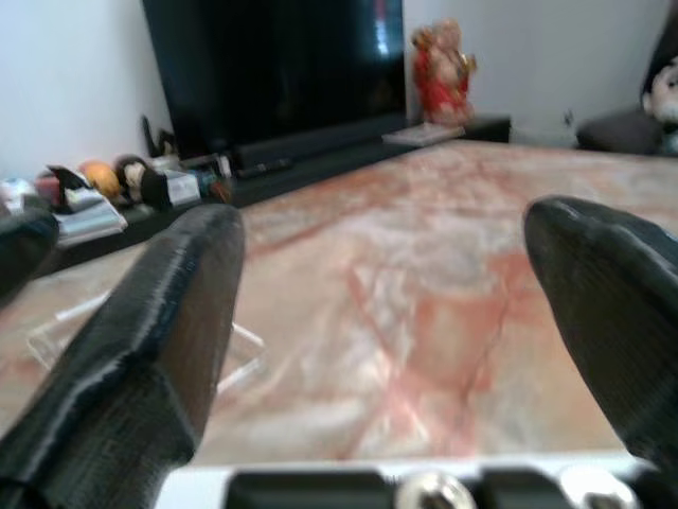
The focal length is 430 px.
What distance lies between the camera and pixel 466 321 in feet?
0.983

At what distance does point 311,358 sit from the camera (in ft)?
0.921

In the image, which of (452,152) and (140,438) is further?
(452,152)

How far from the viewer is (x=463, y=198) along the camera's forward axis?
530 mm

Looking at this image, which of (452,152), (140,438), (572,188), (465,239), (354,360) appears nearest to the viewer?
(140,438)

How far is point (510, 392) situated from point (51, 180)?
1112 millimetres

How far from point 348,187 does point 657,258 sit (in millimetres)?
574

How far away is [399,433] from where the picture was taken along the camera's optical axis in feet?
0.723

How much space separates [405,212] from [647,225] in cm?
43.5

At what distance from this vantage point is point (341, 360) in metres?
0.277

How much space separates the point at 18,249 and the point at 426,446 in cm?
19.0

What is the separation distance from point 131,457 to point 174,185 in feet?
3.723

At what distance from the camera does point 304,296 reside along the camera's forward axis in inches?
13.98

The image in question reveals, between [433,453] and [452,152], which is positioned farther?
[452,152]

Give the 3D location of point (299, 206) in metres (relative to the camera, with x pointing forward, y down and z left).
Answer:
(0.575, -0.056, 0.048)

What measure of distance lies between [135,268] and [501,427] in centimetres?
20.8

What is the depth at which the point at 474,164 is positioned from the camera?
675mm

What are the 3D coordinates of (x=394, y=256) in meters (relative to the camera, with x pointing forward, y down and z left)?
(0.405, 0.008, -0.056)

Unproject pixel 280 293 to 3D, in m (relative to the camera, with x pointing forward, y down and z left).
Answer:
(0.363, 0.038, 0.047)

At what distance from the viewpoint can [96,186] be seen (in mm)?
1242

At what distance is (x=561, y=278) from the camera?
87 mm

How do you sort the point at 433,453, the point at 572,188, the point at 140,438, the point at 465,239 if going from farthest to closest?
the point at 572,188 > the point at 465,239 > the point at 433,453 > the point at 140,438

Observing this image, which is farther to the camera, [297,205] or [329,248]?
[297,205]
